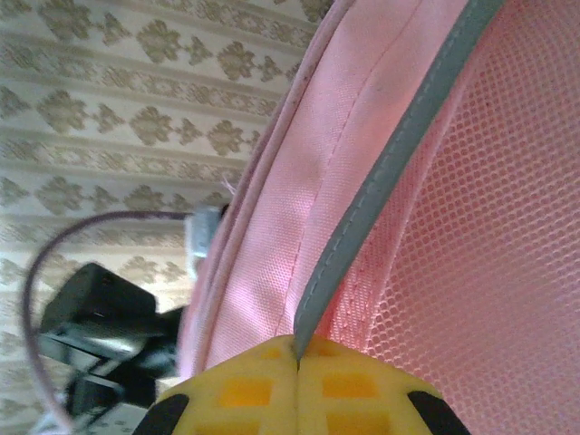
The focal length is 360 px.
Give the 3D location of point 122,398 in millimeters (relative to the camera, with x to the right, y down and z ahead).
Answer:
(-136, 145, 280)

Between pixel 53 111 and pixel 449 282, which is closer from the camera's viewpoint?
pixel 449 282

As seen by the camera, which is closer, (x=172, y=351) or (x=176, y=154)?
(x=172, y=351)

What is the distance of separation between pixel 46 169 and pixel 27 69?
0.154m

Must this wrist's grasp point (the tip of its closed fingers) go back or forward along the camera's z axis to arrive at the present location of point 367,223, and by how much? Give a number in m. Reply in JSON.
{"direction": "back", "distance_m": 0.018}

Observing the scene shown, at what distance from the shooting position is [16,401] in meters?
0.671

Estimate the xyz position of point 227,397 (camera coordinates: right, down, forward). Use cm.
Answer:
(-1.2, 3.3, 6.5)

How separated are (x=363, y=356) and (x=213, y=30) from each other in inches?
26.44

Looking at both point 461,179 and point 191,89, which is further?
point 191,89

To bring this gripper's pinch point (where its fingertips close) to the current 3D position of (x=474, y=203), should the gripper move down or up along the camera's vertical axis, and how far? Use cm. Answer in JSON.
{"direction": "up", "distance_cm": 4.0}

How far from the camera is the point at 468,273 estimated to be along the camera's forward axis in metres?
0.099

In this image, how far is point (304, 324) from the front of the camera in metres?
0.079

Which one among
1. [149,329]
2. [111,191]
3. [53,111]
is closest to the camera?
[149,329]

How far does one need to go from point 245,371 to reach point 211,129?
25.39 inches

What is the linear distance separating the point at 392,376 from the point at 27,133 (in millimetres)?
684

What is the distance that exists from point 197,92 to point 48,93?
233 millimetres

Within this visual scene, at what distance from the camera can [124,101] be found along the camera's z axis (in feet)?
1.970

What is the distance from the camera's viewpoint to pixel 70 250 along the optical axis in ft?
2.078

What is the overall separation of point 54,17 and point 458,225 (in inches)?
26.42

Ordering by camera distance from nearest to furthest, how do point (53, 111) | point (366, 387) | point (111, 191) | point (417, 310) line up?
point (366, 387)
point (417, 310)
point (53, 111)
point (111, 191)

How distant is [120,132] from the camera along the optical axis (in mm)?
611

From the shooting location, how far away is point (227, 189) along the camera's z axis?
0.714m

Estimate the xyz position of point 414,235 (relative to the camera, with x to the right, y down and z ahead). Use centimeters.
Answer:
(3.4, 0.5, 9.7)

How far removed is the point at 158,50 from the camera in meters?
0.597

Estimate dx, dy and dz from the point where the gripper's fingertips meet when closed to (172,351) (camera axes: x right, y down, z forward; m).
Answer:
(-0.094, 0.068, 0.180)

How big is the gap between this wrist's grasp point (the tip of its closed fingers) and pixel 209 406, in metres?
0.037

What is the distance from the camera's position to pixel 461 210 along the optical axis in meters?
0.100
